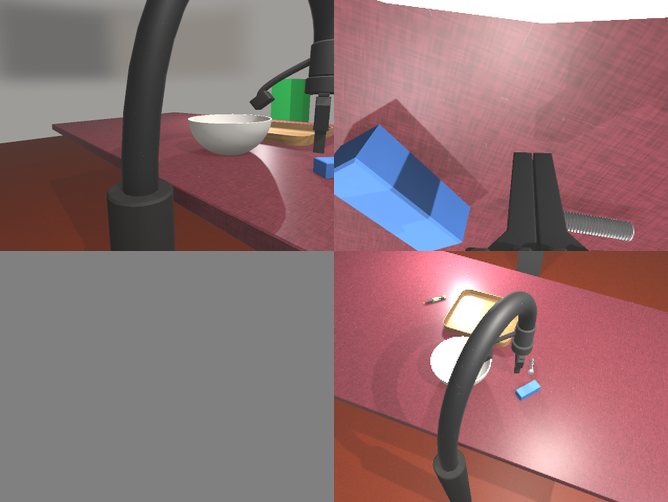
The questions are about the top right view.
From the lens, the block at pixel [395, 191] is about 14.4cm away.
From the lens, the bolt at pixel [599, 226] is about 16.9cm away.
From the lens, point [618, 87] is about 12.4cm away.
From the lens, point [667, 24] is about 10.6cm away.
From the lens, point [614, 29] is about 10.9cm away.
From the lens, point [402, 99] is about 14.2cm away.
